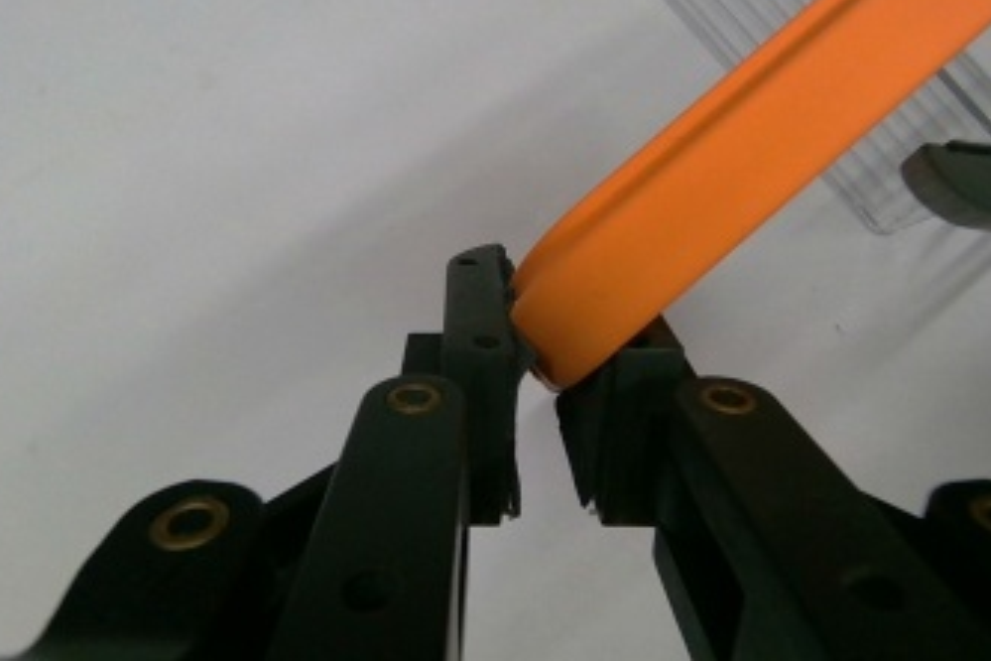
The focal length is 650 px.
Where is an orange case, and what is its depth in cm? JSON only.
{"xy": [697, 189], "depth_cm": 8.7}
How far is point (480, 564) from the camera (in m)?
0.237
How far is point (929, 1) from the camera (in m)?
0.079
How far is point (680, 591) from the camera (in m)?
0.074
